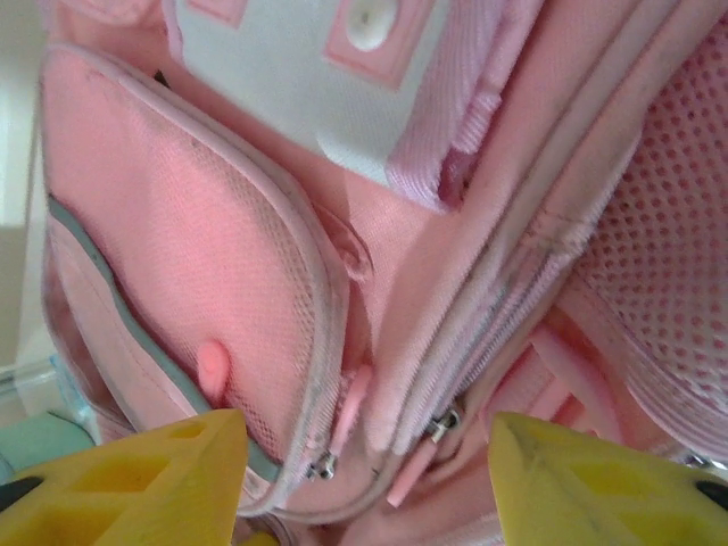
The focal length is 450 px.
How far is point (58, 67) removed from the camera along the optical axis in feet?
0.650

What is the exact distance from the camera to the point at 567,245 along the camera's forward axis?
9.3 centimetres

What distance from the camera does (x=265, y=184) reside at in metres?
0.121

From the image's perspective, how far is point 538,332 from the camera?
0.374ft

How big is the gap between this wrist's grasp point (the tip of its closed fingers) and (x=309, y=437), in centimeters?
4.7

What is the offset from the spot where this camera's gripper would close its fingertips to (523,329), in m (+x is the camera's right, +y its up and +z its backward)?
(0.040, 0.019, -0.019)

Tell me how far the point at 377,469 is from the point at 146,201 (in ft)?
0.422

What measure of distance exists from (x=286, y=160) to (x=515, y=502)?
4.15 inches

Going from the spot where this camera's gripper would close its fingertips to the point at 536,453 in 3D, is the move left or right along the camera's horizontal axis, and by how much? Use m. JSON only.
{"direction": "right", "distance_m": 0.027}

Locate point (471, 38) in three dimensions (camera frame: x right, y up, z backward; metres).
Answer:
(0.021, 0.045, -0.085)

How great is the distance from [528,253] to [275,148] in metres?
0.081

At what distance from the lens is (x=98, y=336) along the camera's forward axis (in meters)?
0.224

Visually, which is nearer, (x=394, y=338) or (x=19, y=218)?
(x=394, y=338)

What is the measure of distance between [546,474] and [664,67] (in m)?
0.073

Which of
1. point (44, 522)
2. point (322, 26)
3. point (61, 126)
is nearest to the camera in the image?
point (44, 522)

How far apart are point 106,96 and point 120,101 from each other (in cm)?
1.3

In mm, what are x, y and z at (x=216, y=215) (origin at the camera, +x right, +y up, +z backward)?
(-46, 18, -140)

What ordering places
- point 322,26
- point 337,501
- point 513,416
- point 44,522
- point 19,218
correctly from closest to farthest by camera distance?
point 44,522, point 513,416, point 322,26, point 337,501, point 19,218

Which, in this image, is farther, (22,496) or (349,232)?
(349,232)

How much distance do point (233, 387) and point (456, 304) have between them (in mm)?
90

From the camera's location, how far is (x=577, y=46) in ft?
0.267

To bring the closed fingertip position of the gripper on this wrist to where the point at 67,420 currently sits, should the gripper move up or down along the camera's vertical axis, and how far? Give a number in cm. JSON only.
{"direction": "down", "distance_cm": 15.6}

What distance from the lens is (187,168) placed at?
0.472 feet

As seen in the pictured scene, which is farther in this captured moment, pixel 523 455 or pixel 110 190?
pixel 110 190

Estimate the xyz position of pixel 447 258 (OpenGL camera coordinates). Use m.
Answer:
(0.020, 0.003, -0.105)

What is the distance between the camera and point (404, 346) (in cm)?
11.8

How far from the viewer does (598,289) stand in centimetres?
10.3
